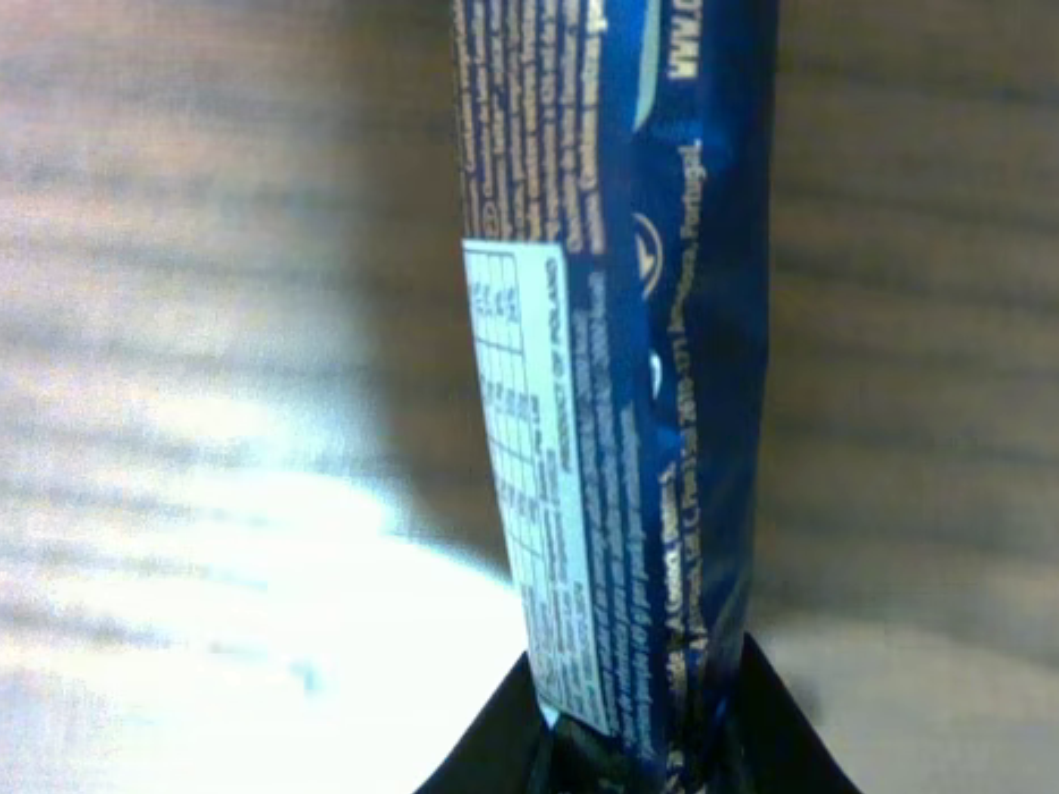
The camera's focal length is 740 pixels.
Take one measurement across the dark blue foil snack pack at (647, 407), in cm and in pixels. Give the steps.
True size ≈ 2.3 cm
Edge pixels: (484, 407), (760, 407)
Size in the image = 760 - 484 = 276 px
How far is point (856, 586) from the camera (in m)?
0.101
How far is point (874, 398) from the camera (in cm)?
9.0
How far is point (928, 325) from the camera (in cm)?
8.7
